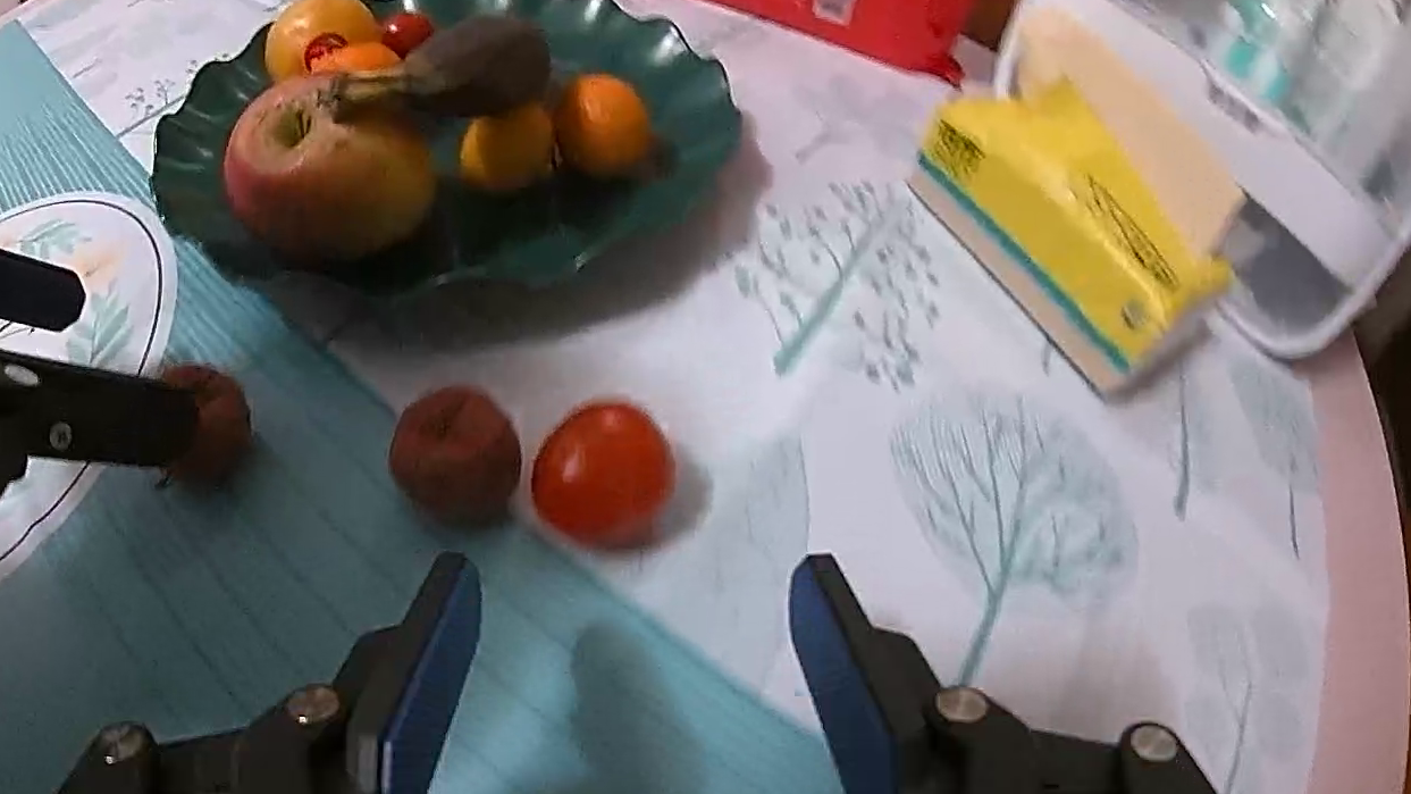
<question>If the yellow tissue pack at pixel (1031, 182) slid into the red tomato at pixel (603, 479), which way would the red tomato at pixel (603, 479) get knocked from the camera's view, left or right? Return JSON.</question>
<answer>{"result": "left"}</answer>
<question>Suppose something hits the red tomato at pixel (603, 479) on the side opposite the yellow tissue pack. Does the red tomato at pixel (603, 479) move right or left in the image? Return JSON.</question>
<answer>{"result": "right"}</answer>
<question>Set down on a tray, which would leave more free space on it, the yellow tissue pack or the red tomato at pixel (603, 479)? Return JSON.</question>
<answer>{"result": "the red tomato"}</answer>
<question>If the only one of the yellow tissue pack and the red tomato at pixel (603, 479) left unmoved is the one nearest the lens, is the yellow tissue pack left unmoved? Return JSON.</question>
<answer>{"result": "no"}</answer>
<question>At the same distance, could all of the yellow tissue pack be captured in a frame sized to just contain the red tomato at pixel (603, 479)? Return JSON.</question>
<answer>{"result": "no"}</answer>
